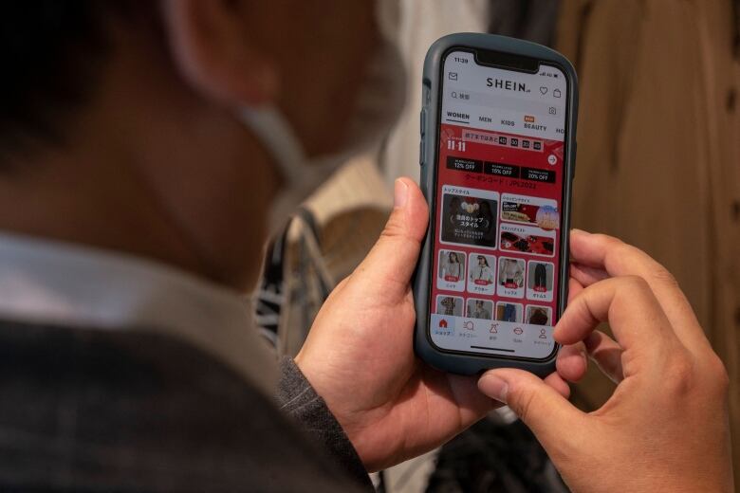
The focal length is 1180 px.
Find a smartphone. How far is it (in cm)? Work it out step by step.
Location: (493, 204)
Endpoints: (485, 369), (499, 36)
Apparent size = √((499 − 485)² + (369 − 36)²) = 333 px
Actual size ≈ 15.3 cm
Depth = focal length × actual size / apparent size = 1180 × 15.3 / 333 = 54.2 cm
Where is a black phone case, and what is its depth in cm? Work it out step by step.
Location: (430, 192)
Endpoints: (470, 372), (490, 36)
Apparent size = √((490 − 470)² + (372 − 36)²) = 337 px
Actual size ≈ 15.2 cm
Depth = focal length × actual size / apparent size = 1180 × 15.2 / 337 = 53.2 cm
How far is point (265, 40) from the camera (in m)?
0.357
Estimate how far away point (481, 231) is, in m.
0.536
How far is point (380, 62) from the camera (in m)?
0.393
